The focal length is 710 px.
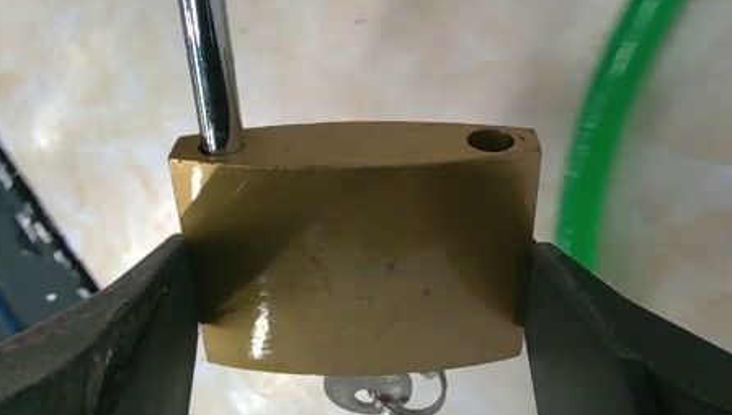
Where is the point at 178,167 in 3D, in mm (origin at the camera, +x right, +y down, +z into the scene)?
(-33, -7, 128)

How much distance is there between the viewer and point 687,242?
0.609 feet

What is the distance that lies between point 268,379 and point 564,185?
151mm

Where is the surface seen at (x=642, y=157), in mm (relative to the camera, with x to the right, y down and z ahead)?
(74, -13, 186)

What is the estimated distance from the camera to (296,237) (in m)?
0.13

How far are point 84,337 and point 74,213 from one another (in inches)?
9.97

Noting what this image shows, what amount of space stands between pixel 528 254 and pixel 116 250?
0.750ft

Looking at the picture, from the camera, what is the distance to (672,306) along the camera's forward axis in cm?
19.2

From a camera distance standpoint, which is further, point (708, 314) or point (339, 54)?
point (339, 54)

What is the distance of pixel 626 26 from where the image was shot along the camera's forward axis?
6.80 inches

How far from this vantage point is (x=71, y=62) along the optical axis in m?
0.30

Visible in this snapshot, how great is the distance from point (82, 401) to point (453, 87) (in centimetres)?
15.3

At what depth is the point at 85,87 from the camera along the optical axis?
0.990 ft

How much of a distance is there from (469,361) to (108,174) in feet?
0.71

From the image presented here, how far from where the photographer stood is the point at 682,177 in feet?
0.60

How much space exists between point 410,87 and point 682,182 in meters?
0.08

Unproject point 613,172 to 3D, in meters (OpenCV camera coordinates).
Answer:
(0.068, -0.010, 0.191)

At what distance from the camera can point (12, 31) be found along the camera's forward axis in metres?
0.32

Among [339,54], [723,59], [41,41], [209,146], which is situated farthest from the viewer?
[41,41]

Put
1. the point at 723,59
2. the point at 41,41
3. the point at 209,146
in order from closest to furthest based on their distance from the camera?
the point at 209,146, the point at 723,59, the point at 41,41

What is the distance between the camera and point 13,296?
0.36m

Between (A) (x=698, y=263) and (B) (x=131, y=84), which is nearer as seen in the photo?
(A) (x=698, y=263)

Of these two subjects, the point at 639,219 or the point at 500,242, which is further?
the point at 639,219
